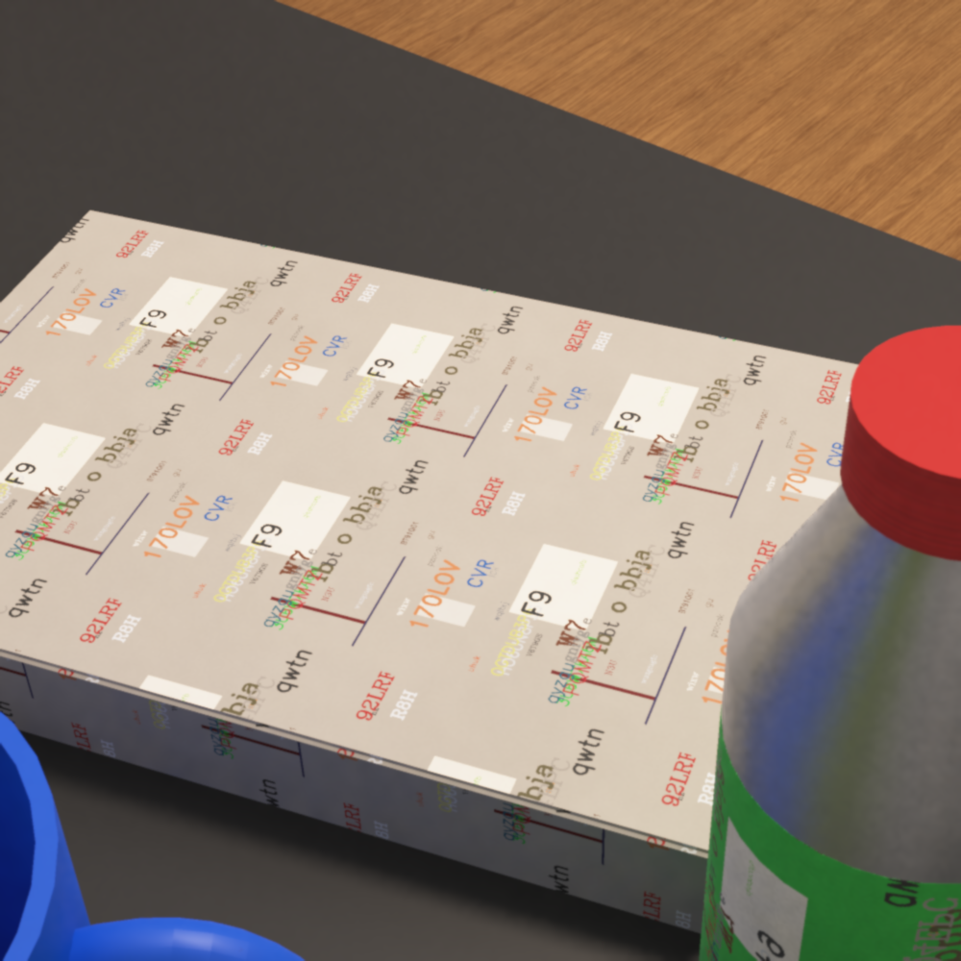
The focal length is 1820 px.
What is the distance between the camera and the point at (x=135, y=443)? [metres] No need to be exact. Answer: 0.41 metres
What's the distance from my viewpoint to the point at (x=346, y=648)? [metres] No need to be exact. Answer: 0.37 metres
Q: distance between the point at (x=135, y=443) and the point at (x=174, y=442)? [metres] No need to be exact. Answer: 0.01 metres
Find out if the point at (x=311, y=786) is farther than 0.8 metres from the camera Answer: no
